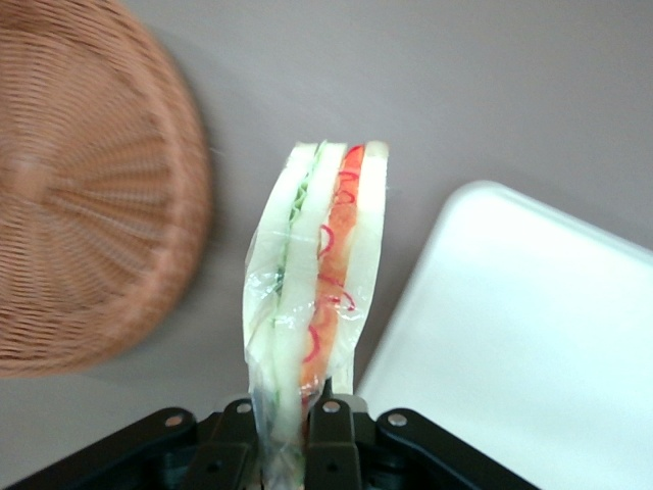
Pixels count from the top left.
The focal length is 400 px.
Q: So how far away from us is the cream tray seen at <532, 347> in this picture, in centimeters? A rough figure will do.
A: approx. 35 cm
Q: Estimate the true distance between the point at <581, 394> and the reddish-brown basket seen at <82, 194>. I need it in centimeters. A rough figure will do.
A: approx. 46 cm
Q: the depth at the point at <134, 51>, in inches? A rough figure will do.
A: approx. 10 in
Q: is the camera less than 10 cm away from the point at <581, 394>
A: no
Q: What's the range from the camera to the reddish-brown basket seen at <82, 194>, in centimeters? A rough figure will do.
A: approx. 31 cm
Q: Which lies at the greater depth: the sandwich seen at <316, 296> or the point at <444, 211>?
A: the point at <444, 211>
